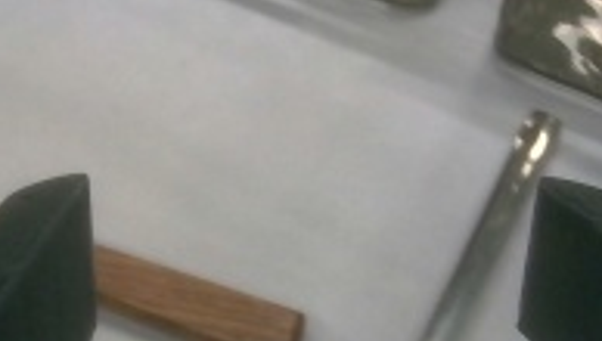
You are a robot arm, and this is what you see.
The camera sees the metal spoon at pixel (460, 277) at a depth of 179 mm.
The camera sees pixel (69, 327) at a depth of 86 mm.
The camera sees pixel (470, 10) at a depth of 238 mm.
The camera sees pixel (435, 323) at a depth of 172 mm.
